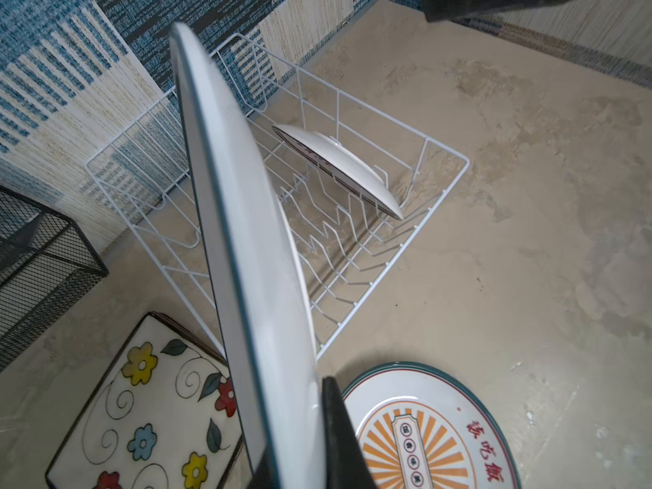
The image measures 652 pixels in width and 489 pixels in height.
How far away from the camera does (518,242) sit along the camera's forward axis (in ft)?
1.29

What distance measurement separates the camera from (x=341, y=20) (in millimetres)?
624

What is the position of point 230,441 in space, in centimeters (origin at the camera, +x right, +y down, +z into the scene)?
(-11.1, 21.3, 31.7)

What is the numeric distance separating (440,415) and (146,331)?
39.6 cm

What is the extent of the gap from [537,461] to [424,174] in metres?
0.36

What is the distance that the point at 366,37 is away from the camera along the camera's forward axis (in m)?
0.59

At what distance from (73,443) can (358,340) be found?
380mm

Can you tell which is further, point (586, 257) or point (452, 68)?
point (452, 68)

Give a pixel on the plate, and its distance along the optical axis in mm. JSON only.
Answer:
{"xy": [252, 254], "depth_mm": 61}

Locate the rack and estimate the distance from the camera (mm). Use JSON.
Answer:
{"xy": [362, 263], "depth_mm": 411}

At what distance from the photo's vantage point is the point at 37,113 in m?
0.34

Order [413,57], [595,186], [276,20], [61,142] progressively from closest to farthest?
[61,142]
[595,186]
[276,20]
[413,57]

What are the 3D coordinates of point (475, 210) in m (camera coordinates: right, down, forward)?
(0.223, -0.049, 0.417)

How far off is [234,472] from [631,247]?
573 millimetres

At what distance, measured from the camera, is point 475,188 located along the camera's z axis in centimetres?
43.0

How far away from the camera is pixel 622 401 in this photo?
1.041ft

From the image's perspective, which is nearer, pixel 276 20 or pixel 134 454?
pixel 134 454

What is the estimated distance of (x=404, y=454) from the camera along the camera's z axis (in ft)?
1.04

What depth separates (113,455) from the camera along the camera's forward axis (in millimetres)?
332
